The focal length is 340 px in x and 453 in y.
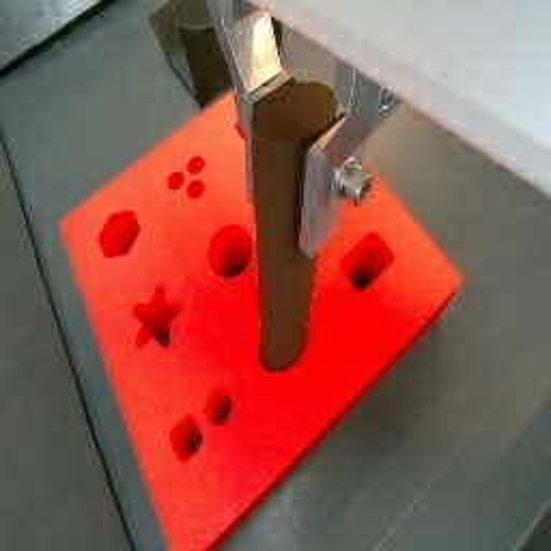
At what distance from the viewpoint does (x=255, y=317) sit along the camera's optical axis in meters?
0.238

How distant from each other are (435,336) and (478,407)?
0.156 ft

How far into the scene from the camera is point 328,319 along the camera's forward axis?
231mm

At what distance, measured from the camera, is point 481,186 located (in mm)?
313

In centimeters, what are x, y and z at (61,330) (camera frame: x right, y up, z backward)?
(-19.0, -3.6, -30.5)

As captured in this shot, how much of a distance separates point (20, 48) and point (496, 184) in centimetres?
59.2

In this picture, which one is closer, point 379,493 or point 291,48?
point 379,493

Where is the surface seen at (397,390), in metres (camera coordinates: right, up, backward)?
(0.098, -0.065, -0.257)

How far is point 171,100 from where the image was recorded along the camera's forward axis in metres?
0.400

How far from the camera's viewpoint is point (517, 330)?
0.263 m

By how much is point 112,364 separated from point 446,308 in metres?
0.260

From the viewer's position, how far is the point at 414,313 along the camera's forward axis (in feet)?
0.744

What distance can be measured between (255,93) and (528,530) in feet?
0.857

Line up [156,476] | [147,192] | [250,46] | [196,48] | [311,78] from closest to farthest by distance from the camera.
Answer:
[250,46]
[156,476]
[147,192]
[196,48]
[311,78]

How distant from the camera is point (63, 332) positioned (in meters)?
0.305

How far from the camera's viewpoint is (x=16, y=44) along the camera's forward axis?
45.2cm

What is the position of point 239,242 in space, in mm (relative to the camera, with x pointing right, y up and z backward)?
(-24, 22, -277)

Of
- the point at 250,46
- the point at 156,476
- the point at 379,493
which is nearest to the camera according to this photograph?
the point at 250,46

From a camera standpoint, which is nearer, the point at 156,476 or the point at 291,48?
the point at 156,476

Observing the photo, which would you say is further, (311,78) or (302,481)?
(311,78)

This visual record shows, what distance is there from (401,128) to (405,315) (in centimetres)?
18.6

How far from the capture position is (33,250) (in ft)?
1.087

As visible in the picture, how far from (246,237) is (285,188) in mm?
146
